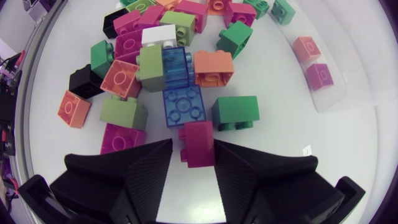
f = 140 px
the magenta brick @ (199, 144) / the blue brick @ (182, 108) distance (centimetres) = 3
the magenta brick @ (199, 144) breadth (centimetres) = 2
